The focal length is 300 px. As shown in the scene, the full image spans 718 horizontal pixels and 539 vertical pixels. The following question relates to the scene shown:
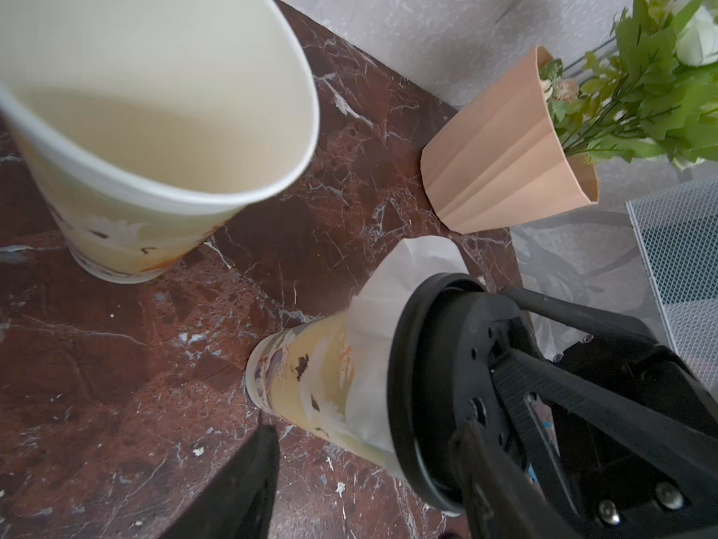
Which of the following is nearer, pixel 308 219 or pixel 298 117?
pixel 298 117

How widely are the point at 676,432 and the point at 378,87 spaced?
46.2cm

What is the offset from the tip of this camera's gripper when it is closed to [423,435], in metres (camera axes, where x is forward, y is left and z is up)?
(0.007, -0.019, -0.003)

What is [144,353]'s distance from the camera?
202mm

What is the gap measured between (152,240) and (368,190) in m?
0.292

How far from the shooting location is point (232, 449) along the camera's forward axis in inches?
8.75

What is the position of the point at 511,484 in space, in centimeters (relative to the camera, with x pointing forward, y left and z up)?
(6.6, -3.4, -4.5)

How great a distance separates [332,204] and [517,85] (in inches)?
9.57

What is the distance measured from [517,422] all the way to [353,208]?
27.4 cm

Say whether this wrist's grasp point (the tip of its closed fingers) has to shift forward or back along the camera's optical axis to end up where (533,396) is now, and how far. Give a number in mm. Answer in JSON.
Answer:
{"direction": "forward", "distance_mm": 30}

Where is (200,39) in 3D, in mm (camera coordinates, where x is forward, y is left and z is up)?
(118, 61, 83)

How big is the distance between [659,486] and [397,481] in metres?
0.253

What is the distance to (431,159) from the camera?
17.33 inches

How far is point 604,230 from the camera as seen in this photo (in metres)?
0.585

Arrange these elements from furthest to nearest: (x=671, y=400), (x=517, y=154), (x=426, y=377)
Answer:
(x=517, y=154)
(x=671, y=400)
(x=426, y=377)

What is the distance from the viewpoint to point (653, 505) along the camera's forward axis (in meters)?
0.106

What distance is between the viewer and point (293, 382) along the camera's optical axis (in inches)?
6.64

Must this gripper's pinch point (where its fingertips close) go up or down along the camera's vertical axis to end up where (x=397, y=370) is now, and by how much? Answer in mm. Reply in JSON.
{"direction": "up", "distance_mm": 17}

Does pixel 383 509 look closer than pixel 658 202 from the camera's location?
Yes

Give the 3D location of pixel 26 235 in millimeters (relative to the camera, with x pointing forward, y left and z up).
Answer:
(180, 192, 18)

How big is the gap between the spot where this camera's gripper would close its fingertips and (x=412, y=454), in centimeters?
1.7

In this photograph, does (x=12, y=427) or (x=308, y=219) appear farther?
(x=308, y=219)

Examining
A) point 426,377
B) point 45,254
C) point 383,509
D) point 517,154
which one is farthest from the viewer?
point 517,154

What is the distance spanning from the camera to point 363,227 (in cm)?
35.9

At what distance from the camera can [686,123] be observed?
0.867 feet

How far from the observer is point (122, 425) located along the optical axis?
18.8 cm

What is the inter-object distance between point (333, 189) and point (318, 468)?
0.843ft
